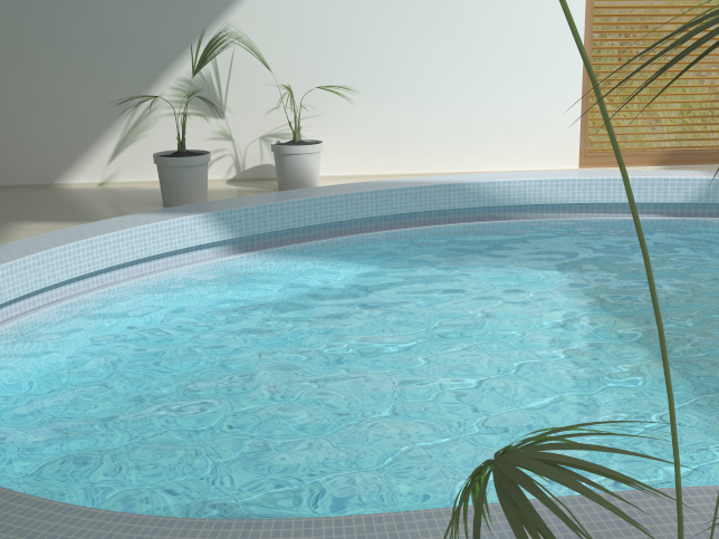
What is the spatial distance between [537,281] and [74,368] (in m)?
2.82

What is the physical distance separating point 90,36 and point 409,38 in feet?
8.30

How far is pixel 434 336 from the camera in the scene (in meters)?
5.09

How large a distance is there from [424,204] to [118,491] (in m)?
4.48

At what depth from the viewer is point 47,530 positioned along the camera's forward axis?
2.58 m

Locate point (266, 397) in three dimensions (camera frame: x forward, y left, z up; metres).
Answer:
(4.33, 0.41, -0.56)

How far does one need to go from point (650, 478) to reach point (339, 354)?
5.91 ft

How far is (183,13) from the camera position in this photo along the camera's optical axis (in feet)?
26.1

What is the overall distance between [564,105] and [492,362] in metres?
4.28

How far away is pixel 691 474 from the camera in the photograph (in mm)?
3521

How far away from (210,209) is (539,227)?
2551 mm

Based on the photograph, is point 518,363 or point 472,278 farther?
point 472,278

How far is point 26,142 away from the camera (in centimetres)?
808

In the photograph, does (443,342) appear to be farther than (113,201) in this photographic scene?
No

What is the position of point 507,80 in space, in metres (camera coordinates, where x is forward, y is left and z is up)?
(8.31, -1.24, 1.59)

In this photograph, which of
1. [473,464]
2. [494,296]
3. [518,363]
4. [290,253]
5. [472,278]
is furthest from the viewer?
[290,253]

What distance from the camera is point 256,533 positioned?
2537 millimetres

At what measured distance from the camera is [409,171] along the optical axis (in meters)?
8.43

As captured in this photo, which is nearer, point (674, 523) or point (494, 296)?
point (674, 523)

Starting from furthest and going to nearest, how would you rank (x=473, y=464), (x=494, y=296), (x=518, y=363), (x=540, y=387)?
(x=494, y=296) → (x=518, y=363) → (x=540, y=387) → (x=473, y=464)

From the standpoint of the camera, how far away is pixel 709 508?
8.54ft

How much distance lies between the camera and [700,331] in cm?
508

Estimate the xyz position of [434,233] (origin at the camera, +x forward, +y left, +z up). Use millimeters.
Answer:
(7434, -568, 268)
